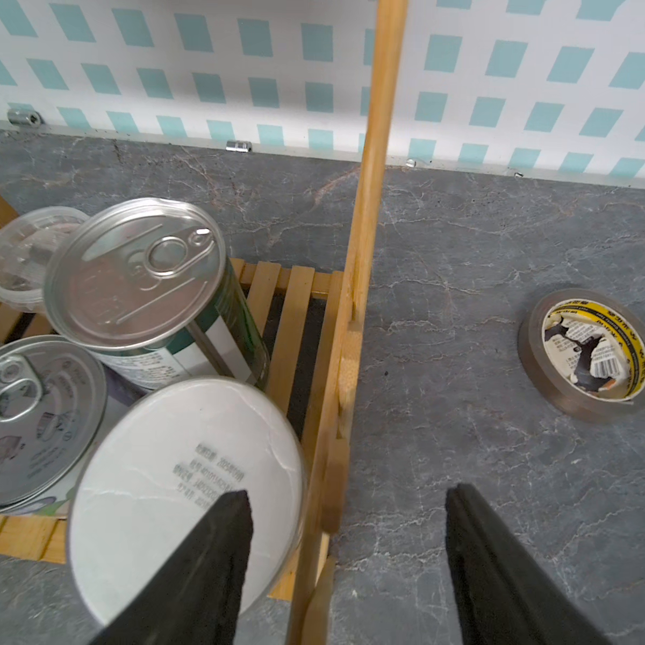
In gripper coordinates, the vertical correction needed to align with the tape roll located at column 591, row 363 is 8 cm down.
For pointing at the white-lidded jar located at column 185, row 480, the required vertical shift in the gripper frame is down.
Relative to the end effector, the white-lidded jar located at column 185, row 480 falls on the left.
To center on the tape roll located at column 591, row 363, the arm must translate right.
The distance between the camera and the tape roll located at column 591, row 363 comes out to 29 cm.
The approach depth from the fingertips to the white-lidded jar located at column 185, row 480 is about 3 cm.
